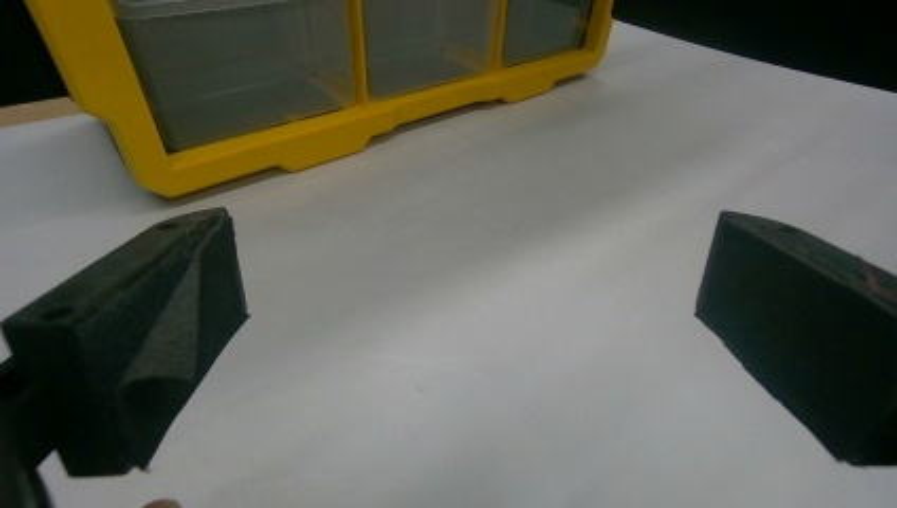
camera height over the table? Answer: The camera is at 15 centimetres.
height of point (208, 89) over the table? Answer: It's 6 centimetres up.
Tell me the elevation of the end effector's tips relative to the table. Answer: I'd estimate 8 centimetres.
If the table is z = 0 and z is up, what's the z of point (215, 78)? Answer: Its height is 6 centimetres.
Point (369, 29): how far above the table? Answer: Its height is 7 centimetres.
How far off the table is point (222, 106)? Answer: Its height is 4 centimetres.
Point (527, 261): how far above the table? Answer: Its height is 0 centimetres.
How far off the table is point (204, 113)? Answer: It's 4 centimetres up.
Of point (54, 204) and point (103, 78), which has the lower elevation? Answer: Point (54, 204) is lower.
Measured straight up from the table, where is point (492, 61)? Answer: It's 3 centimetres up.
